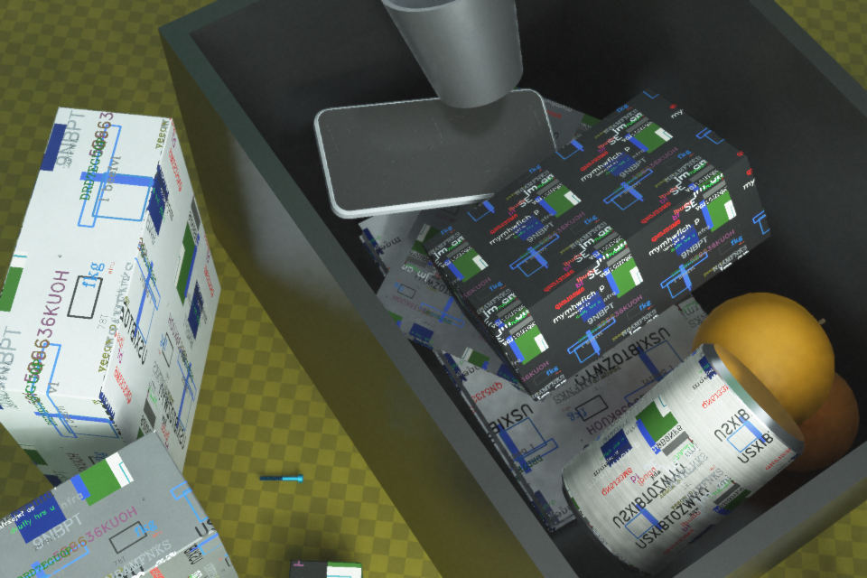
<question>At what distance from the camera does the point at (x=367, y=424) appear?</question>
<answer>68.2 centimeters</answer>
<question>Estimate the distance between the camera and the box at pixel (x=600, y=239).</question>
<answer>61.9 centimeters</answer>
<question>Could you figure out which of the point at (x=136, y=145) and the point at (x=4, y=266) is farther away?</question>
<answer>The point at (x=4, y=266)</answer>
